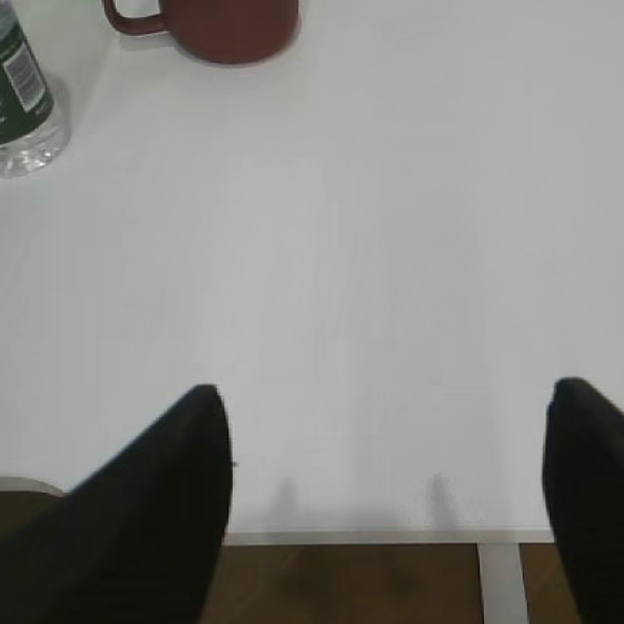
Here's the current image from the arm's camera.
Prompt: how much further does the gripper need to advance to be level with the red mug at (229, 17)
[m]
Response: roughly 0.334 metres

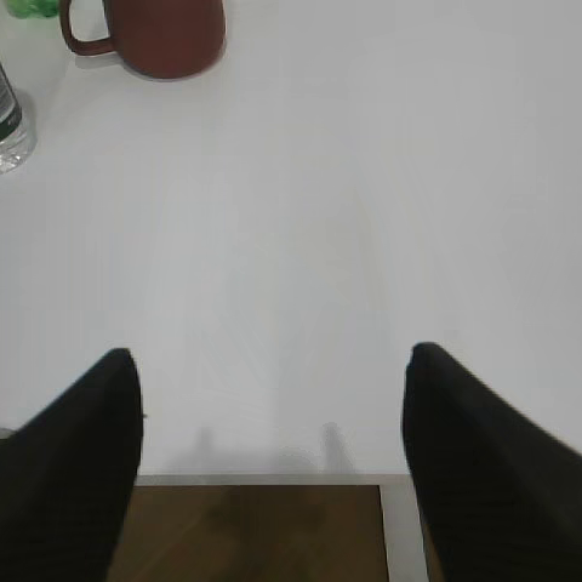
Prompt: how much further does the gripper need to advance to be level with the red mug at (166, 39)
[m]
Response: roughly 0.337 metres

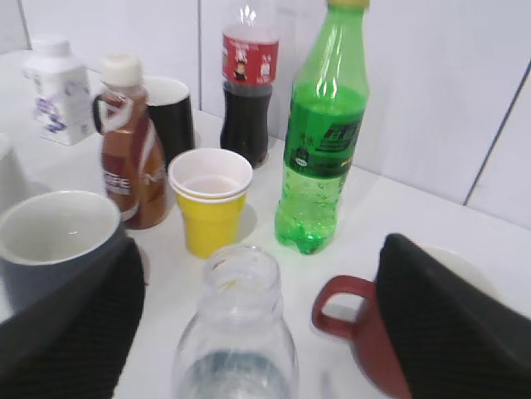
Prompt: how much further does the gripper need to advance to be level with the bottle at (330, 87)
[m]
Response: roughly 0.191 metres

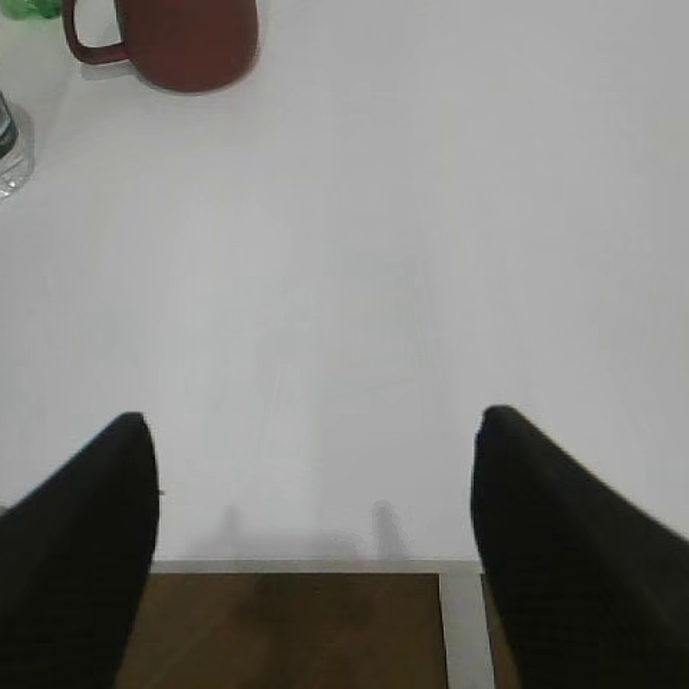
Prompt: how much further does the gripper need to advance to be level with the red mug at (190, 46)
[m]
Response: roughly 0.337 metres

